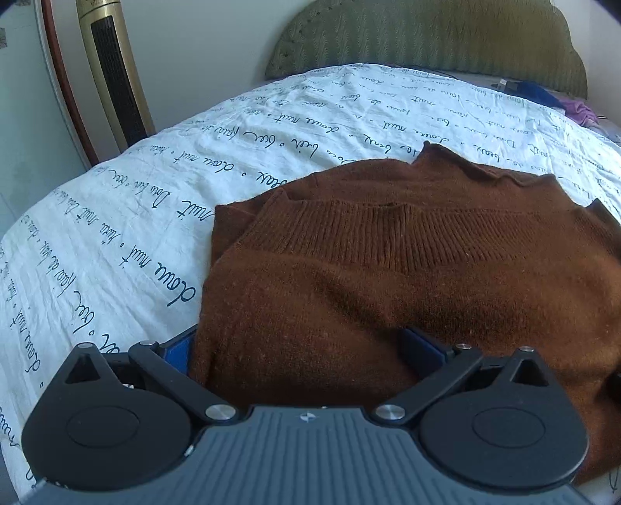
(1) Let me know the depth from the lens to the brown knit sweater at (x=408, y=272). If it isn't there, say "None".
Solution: 0.164 m.
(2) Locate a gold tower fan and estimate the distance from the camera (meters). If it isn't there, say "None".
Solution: (x=113, y=78), 0.551 m
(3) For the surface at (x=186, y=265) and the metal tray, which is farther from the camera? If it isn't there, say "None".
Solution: None
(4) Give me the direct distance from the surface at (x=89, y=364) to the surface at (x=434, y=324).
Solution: 0.153 m.
